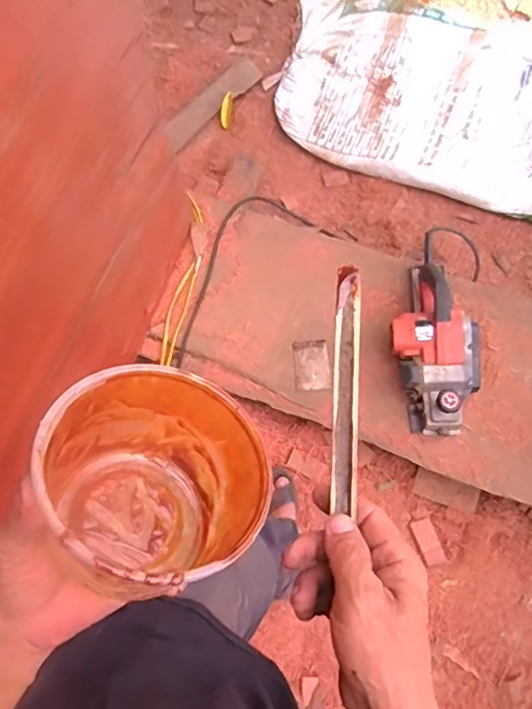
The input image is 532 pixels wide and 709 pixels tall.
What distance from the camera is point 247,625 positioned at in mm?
724

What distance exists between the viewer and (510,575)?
3.949ft

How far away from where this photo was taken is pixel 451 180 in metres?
1.428

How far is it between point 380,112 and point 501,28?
417mm

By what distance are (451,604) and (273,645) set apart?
39.2 centimetres

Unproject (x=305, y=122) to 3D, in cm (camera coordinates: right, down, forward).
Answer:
(10.5, -61.9, 147.8)

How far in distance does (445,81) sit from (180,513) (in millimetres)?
1494

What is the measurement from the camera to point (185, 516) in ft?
1.103

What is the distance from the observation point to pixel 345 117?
145.8cm

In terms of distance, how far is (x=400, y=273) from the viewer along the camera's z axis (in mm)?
1264

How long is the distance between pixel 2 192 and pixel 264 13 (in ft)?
4.299

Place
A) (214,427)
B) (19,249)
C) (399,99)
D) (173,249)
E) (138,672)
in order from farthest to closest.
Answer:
(399,99), (173,249), (19,249), (138,672), (214,427)

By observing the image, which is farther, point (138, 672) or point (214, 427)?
point (138, 672)

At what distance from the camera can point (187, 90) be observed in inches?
62.35

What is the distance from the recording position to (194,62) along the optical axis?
1610 mm

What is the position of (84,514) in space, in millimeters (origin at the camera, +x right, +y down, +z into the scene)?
(-103, 91, 314)

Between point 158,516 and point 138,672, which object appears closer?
point 158,516

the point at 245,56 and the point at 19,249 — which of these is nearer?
the point at 19,249

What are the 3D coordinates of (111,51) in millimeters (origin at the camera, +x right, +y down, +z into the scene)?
(-225, -440, 802)

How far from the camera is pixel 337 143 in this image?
4.776 feet

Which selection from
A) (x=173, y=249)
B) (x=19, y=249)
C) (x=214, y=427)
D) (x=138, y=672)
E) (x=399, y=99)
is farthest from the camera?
(x=399, y=99)

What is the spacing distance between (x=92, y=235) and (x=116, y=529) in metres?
0.703

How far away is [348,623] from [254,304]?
1.025 m
